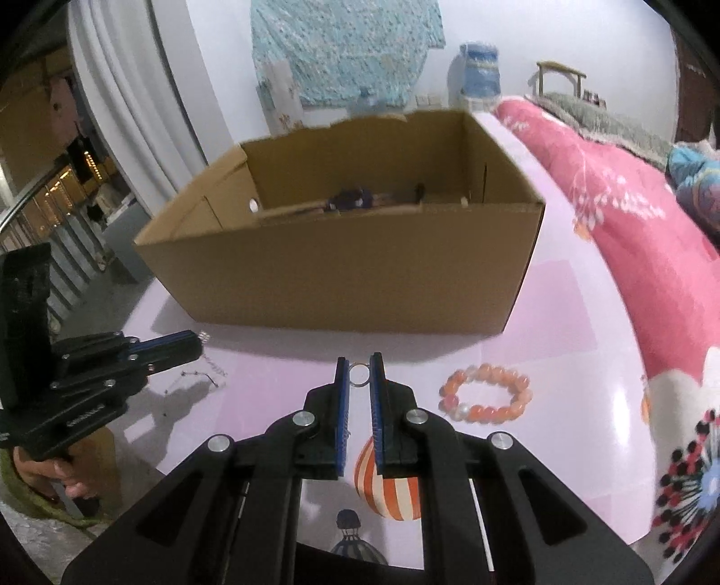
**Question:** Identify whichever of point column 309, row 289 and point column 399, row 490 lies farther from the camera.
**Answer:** Point column 309, row 289.

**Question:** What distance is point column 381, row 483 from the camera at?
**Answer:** 5.6 inches.

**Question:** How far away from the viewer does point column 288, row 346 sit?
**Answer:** 8.8 inches.

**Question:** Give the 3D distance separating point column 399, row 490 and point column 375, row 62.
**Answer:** 83.5 inches.

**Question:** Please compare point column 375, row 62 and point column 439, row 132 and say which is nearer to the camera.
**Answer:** Point column 439, row 132.

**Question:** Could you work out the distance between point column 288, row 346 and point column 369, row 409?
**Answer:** 3.5 inches.

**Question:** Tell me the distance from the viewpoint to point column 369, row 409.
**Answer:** 7.0 inches.

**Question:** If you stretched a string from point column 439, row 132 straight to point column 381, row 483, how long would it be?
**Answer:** 13.3 inches.

